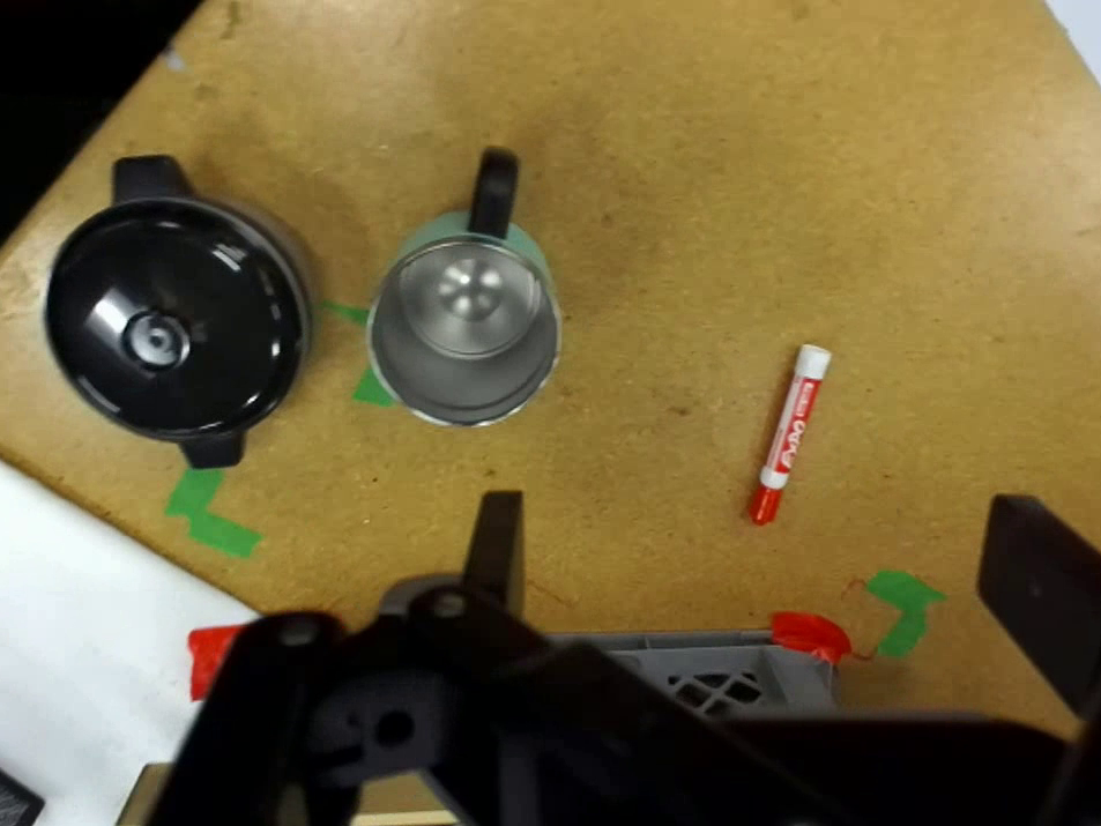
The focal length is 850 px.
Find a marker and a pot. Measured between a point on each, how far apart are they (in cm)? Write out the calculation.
Marker: pixel (789, 434), depth ≈ 52.3 cm
Pot: pixel (175, 319), depth ≈ 39.9 cm
Difference in the image plane ≈ 32.2 cm
Depth difference = 52.3 - 39.9 = 12.4 cm
Distance = √(difference in the image plane² + depth difference²) = √(32.2² + 12.4²) = 34.5 cm
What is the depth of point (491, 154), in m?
0.387
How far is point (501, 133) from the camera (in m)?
0.463
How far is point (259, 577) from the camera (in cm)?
54.4
